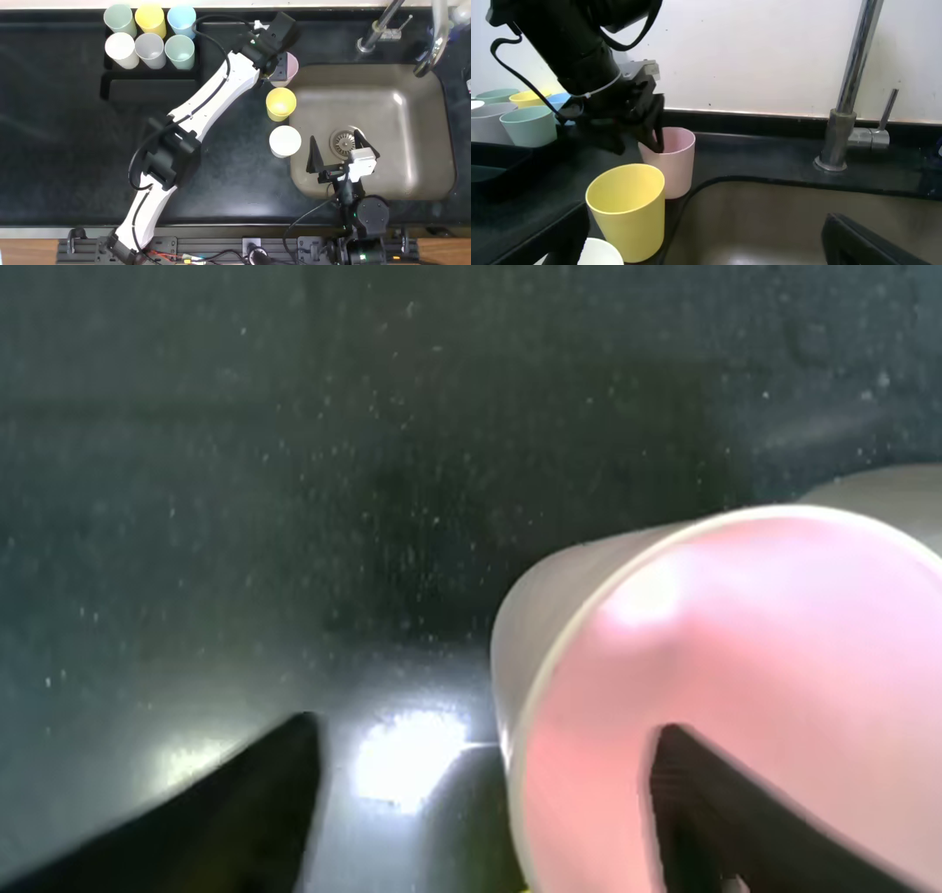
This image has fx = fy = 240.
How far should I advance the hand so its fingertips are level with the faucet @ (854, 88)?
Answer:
25.4 cm.
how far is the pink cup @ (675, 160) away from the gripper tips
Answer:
20.4 cm.
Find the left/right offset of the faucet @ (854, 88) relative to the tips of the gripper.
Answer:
Right by 20.2 cm.
